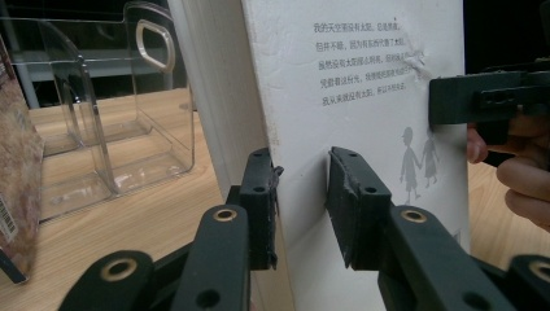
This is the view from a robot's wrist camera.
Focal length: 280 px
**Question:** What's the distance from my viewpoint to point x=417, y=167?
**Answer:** 135 mm

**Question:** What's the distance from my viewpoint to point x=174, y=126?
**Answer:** 297 mm

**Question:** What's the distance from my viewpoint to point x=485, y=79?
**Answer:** 132 mm

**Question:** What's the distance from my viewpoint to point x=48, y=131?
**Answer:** 324 mm

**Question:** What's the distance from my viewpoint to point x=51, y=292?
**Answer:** 175 mm

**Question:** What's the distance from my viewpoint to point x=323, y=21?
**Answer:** 94 mm

